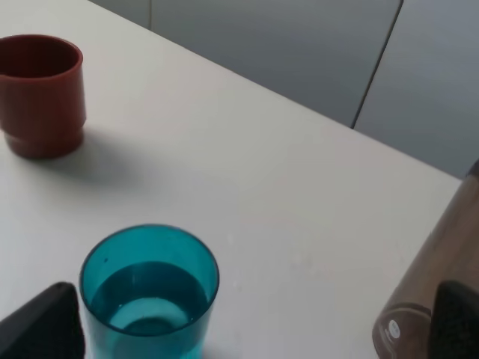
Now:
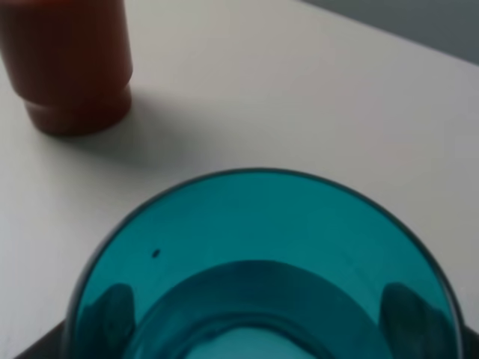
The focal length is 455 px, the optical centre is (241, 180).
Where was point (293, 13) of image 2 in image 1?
[204, 69]
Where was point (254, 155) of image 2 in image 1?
[172, 177]
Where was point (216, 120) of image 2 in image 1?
[146, 150]
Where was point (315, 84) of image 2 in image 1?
[217, 126]
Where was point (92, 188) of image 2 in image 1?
[58, 198]
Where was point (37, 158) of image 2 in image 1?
[16, 176]
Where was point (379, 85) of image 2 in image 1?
[260, 129]
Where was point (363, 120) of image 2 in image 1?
[247, 154]
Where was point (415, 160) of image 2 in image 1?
[277, 182]
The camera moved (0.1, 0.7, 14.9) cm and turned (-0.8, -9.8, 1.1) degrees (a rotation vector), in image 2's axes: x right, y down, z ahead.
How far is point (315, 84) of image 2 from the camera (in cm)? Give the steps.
In image 1: (217, 126)
Lens distortion: small
Corrected for the turn = (217, 126) rotated by (0.8, 9.8, -1.1) degrees = (294, 119)
Shift in y = 119 − 84 = 35 px
Pixels from centre = 119 − 180 = -61 px
Depth = (focal length × move down − pixels from centre × move ahead) / shift = (455 × 0.7 − (-61) × 14.9) / 35 = (318.5 − (-908.9)) / 35 = 1227.4 / 35 = 35.1 cm
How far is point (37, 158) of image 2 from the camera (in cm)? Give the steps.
In image 1: (16, 176)
Lens distortion: small
Corrected for the turn = (16, 176) rotated by (0.8, 9.8, -1.1) degrees = (106, 173)
Shift in x = 106 − 37 = 69 px
Pixels from centre = 106 − 241 = -135 px
Depth = (focal length × move right − pixels from centre × move ahead) / shift = (455 × 0.1 − (-135) × 14.9) / 69 = (45.5 − (-2011.5)) / 69 = 2057 / 69 = 29.8 cm
